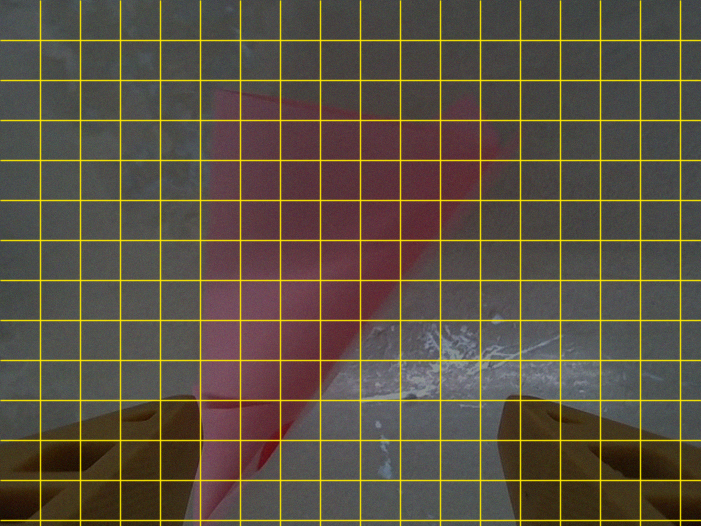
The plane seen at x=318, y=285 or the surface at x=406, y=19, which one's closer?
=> surface at x=406, y=19
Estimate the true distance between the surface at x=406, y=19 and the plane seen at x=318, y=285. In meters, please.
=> 0.089
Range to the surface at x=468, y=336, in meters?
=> 0.144
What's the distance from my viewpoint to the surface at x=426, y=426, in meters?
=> 0.157
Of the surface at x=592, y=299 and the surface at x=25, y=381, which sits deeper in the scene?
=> surface at x=25, y=381
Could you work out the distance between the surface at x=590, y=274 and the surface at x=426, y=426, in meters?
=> 0.077
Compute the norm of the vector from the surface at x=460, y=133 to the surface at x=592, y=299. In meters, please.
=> 0.065
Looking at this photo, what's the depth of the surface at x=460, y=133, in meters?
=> 0.129
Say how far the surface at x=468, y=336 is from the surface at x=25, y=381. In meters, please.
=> 0.209
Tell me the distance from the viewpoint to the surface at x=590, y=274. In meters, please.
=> 0.130
